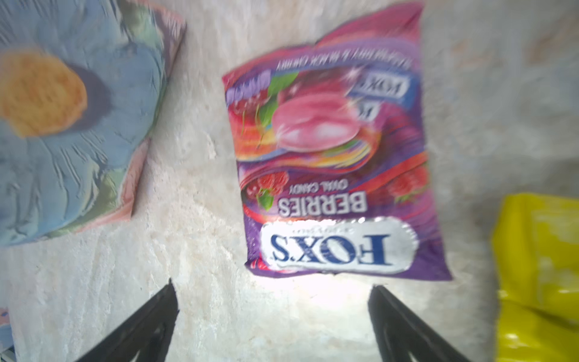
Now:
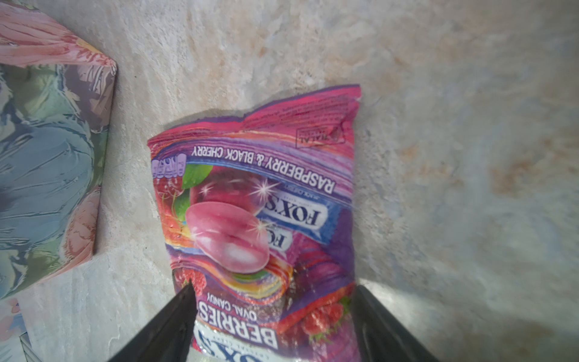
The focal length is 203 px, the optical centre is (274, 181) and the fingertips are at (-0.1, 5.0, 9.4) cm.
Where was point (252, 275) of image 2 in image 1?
[344, 145]
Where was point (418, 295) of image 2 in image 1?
[474, 164]
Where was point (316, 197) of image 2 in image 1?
[398, 74]
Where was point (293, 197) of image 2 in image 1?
[378, 74]
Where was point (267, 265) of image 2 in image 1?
[358, 133]
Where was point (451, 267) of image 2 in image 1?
[500, 132]
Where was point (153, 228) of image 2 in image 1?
[208, 169]
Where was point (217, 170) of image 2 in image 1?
[303, 74]
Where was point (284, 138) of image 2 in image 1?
[367, 37]
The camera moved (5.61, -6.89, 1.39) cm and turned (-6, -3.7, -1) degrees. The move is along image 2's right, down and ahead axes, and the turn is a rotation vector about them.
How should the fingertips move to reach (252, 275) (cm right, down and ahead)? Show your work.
In image 1: (344, 145)
Lens distortion: small
Corrected for the turn = (344, 145) rotated by (6, 3.7, 1) degrees = (362, 123)
Disparity in y = 123 - 275 = -152 px
Pixels from centre = 123 - 181 = -58 px
Depth = (focal length * move down - pixels from centre * move ahead) / disparity = (203 * (-6.89) - (-58) * 1.39) / (-152) = (-1398.67 - (-80.62)) / (-152) = -1318.05 / (-152) = 8.7 cm
Right of the camera ≈ -0.9 cm
Down from the camera ≈ 3.8 cm
Offset = (right, down, depth) - fingertips = (-0.9, 3.8, 8.7) - (-0.1, 5.0, 9.4) = (-0.8, -1.2, -0.7) cm
Between the fingers? maybe
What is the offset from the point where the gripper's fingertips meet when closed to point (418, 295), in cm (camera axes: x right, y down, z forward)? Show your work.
In image 1: (474, 164)
Lens distortion: small
Corrected for the turn = (474, 164) rotated by (6, 3.7, 1) degrees = (505, 144)
Disparity in y = 144 - 295 = -151 px
Pixels from centre = 144 - 181 = -37 px
Depth = (focal length * move down - pixels from centre * move ahead) / disparity = (203 * (-6.89) - (-37) * 1.39) / (-151) = (-1398.67 - (-51.43)) / (-151) = -1347.24 / (-151) = 8.9 cm
Right of the camera ≈ 6.4 cm
Down from the camera ≈ 4.7 cm
Offset = (right, down, depth) - fingertips = (6.4, 4.7, 8.9) - (-0.1, 5.0, 9.4) = (6.5, -0.3, -0.5) cm
Between the fingers? no
